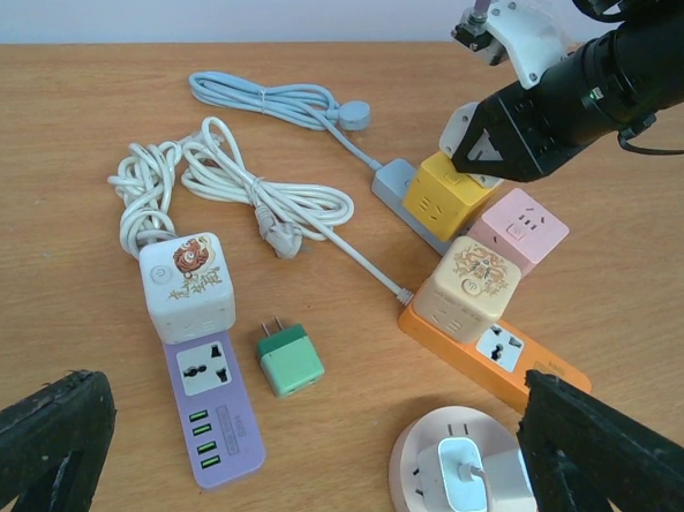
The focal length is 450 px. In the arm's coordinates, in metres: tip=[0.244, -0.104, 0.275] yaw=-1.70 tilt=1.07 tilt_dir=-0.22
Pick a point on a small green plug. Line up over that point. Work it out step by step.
Small green plug: pixel (290, 360)
Where the gripper would land: (252, 504)
Gap right in the picture ≈ 0.019 m
Gap up in the picture ≈ 0.096 m
Picture right, in the arm's axes = (cos(yaw), sin(yaw)) = (cos(-1.70), sin(-1.70)) = (-0.129, -0.992)
Picture up, in the arm's axes = (-sin(yaw), cos(yaw)) = (0.992, -0.129)
Move = gap right · picture right + gap up · picture up = 0.019 · (-0.129, -0.992) + 0.096 · (0.992, -0.129) = (0.093, -0.031) m
New position = tip + move = (0.244, -0.104) + (0.093, -0.031) = (0.337, -0.135) m
Distance to move = √(0.093² + (-0.031)²) = 0.098 m
Lined up already (within 0.02 m)? 0.098 ≥ 0.02, so no
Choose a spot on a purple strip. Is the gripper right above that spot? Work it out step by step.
Purple strip: pixel (213, 409)
Where the gripper would land: (252, 504)
Gap right in the picture ≈ -0.033 m
Gap up in the picture ≈ 0.055 m
Picture right, in the arm's axes = (cos(yaw), sin(yaw)) = (cos(-1.70), sin(-1.70)) = (-0.129, -0.992)
Picture up, in the arm's axes = (-sin(yaw), cos(yaw)) = (0.992, -0.129)
Move = gap right · picture right + gap up · picture up = -0.033 · (-0.129, -0.992) + 0.055 · (0.992, -0.129) = (0.059, 0.026) m
New position = tip + move = (0.244, -0.104) + (0.059, 0.026) = (0.303, -0.078) m
Distance to move = √(0.059² + 0.026²) = 0.064 m
Lined up (within 0.02 m)? 0.064 ≥ 0.02, so no
